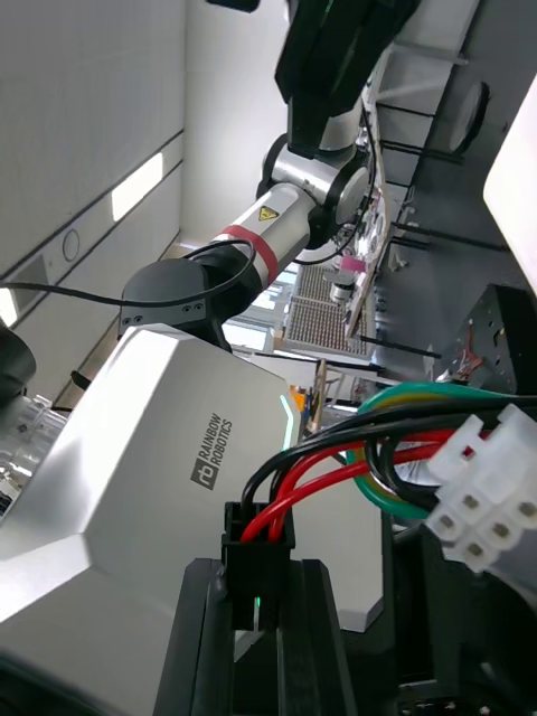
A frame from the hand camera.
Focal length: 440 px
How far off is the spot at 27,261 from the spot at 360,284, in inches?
About 86.0 inches, straight-line.
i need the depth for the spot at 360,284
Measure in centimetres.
263.6 centimetres or so.
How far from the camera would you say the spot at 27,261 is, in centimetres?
The depth is 291.5 centimetres.
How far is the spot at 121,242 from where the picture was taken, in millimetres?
Looks like 4190 millimetres.
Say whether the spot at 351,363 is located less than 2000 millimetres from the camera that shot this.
No.
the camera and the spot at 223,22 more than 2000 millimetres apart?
Yes.
